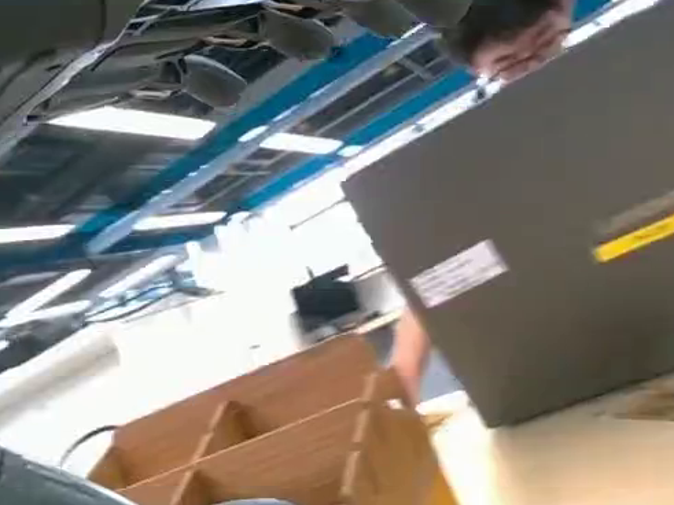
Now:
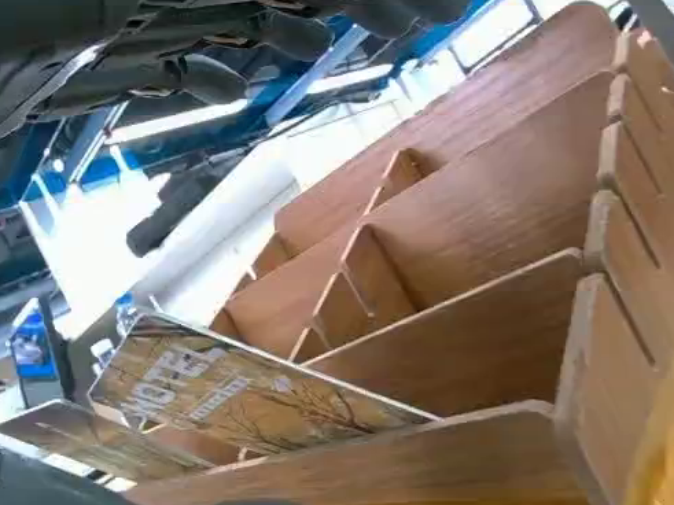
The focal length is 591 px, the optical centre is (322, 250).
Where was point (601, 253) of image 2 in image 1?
out of view
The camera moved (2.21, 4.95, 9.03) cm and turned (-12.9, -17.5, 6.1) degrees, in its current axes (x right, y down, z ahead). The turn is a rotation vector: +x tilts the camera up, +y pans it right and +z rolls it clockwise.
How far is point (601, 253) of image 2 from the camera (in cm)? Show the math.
Match in image 1: out of view, so can't triangulate
Depth by eye ≈ 9.7 cm
